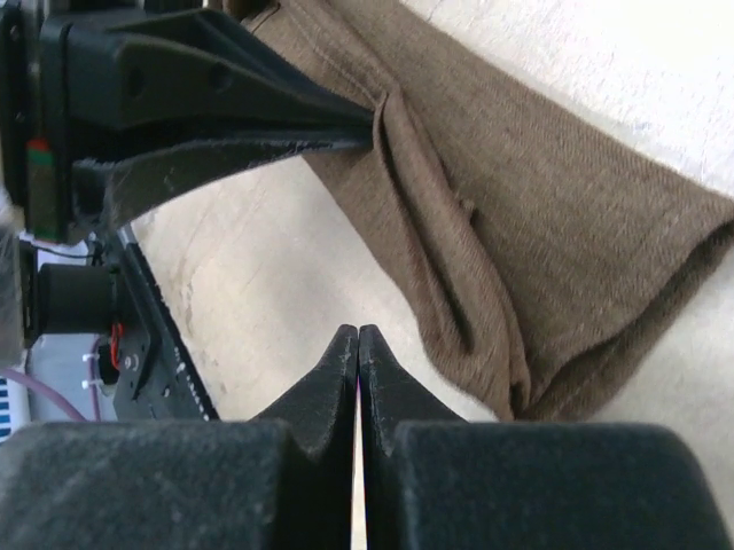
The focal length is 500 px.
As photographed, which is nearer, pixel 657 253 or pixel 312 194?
pixel 657 253

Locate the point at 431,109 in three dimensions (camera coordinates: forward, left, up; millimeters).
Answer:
(192, -25, 64)

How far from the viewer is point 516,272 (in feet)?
0.535

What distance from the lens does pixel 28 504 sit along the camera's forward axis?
3.0 centimetres

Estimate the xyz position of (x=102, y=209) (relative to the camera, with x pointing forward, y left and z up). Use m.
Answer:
(0.135, 0.072, 0.018)

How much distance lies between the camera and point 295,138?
0.185 meters

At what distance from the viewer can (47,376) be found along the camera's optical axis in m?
0.667

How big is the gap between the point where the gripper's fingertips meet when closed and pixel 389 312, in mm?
65

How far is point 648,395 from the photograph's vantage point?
13.8 cm

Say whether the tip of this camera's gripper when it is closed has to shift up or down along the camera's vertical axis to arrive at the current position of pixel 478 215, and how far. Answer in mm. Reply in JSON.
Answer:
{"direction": "up", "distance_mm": 38}

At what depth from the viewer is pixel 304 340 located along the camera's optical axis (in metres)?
0.259

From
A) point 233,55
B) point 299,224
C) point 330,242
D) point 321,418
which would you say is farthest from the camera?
point 299,224

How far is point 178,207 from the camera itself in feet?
1.290

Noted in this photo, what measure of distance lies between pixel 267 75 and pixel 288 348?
0.141 metres

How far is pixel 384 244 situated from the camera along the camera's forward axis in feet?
0.652

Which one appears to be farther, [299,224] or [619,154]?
[299,224]

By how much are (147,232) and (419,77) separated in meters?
0.327

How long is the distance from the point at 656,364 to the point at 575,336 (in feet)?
0.073

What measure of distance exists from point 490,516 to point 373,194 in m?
0.180

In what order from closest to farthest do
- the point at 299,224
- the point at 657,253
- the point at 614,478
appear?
the point at 614,478 < the point at 657,253 < the point at 299,224

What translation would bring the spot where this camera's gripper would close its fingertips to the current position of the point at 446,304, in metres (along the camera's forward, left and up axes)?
(0.017, -0.029, 0.008)

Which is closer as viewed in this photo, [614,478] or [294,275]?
[614,478]

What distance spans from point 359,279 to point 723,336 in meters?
0.141

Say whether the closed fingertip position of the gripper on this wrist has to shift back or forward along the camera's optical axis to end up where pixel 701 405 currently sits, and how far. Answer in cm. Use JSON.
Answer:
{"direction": "back", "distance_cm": 2.1}

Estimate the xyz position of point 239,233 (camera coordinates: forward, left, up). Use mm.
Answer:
(316, 81, 26)

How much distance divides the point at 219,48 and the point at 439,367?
13.8 centimetres

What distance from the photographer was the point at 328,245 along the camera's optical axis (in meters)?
0.248
